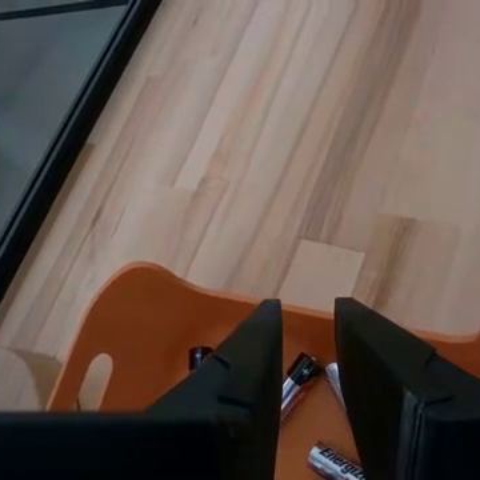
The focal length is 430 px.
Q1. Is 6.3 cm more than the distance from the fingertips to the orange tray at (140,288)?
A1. Nope

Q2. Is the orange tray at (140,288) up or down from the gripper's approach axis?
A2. Down

